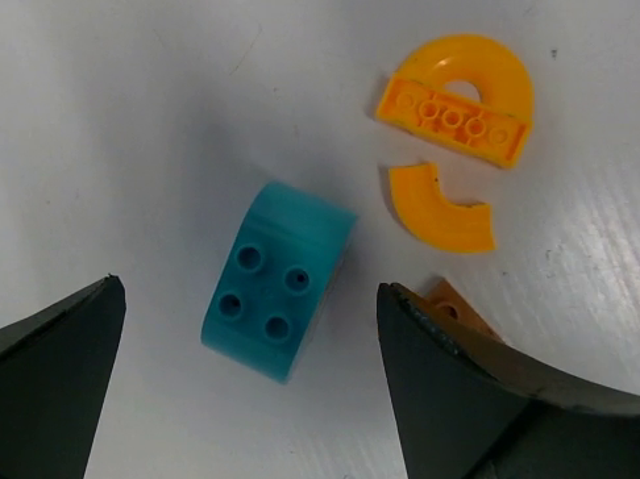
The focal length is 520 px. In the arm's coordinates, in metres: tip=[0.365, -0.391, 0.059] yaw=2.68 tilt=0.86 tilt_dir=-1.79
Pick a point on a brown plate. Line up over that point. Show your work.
Brown plate: pixel (458, 304)
Going straight down, the gripper lands at: (258, 288)
Error right in the image ≈ 0.061 m
Error up in the image ≈ -0.009 m
Image right, in the arm's axes = (cos(yaw), sin(yaw)) = (cos(2.68), sin(2.68)) = (-0.895, 0.445)
Image up, in the arm's axes = (-sin(yaw), cos(yaw)) = (-0.445, -0.895)
Move = error right × image right + error up × image up = 0.061 × (-0.895, 0.445) + (-0.009) × (-0.445, -0.895) = (-0.051, 0.035) m
Target = tip + move = (0.365, -0.391) + (-0.051, 0.035) = (0.314, -0.356) m
Distance to move = √((-0.051)² + 0.035²) = 0.062 m
Already lined up (within 0.02 m)? 0.062 ≥ 0.02, so no
